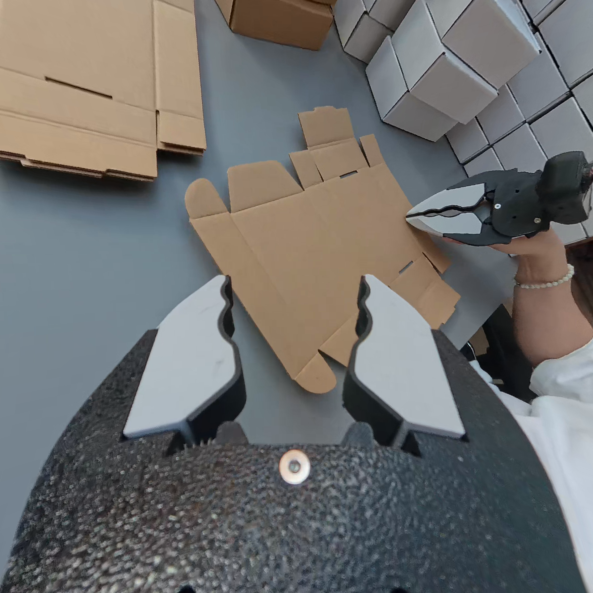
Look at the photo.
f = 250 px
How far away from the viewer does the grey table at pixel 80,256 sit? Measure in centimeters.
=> That's 17.0 cm.
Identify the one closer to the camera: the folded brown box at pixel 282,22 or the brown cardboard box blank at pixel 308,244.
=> The brown cardboard box blank.
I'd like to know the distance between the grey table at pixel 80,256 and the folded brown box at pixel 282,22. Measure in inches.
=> Straight line: 14.9 in.
